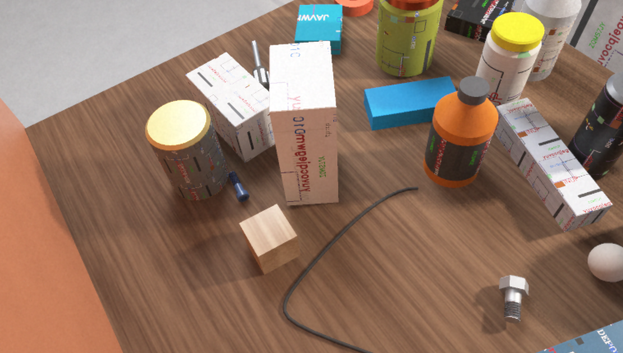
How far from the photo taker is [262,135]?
2.034ft

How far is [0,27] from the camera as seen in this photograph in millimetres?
2231

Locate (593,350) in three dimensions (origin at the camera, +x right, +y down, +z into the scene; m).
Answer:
(0.262, 0.162, 0.452)

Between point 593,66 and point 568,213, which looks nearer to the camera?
point 568,213

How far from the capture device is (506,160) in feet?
2.012

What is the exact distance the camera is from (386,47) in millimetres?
674

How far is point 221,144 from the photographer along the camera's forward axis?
0.657 metres

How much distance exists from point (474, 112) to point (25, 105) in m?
1.950

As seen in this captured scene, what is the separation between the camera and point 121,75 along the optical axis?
6.522 ft

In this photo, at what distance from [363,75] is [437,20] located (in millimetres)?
130

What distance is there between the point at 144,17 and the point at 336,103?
182.7 centimetres

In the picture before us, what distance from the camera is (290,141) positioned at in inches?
19.37

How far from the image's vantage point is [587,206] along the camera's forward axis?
1.728ft

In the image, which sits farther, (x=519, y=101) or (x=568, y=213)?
(x=519, y=101)

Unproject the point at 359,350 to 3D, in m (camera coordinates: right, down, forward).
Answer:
(0.049, 0.176, 0.486)

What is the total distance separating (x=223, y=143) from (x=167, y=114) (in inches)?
4.89
